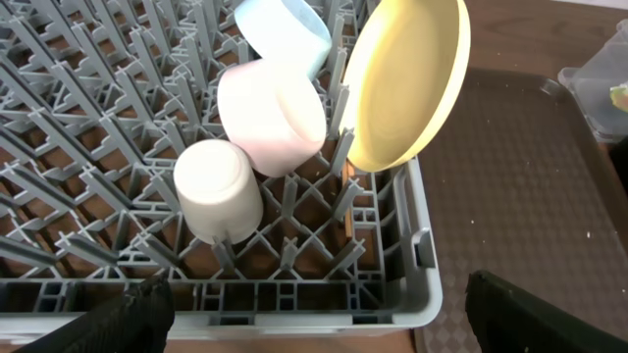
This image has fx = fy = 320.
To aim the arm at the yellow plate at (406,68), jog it 8.9 centimeters to the right and 3.1 centimeters up.
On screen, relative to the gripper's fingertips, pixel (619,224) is higher.
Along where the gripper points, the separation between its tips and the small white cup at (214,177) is 14.8 centimeters.
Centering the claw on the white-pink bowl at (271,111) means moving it 3.8 centimeters to the left and 0.4 centimeters up.
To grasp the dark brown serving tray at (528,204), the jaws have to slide right.
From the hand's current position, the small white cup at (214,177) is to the left.
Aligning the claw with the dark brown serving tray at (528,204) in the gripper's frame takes 26.4 centimeters to the right and 13.2 centimeters down.
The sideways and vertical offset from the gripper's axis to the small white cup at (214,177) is 7.8 centimeters to the left and 3.6 centimeters down.
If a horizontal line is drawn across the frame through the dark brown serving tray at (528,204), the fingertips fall below it.
